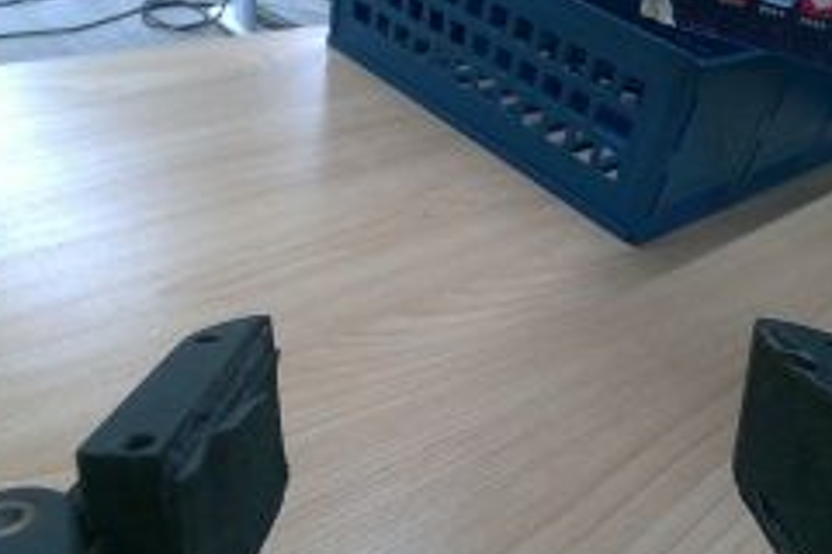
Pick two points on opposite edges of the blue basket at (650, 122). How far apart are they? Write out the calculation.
Real size ≈ 28.6 cm
Edge pixels: (333, 16), (784, 176)
Size in pixels = sqrt((784 - 333)^2 + (176 - 16)^2) = 479 px
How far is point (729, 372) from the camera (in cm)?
30.5
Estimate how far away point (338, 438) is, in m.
0.245
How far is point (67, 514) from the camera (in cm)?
7.1
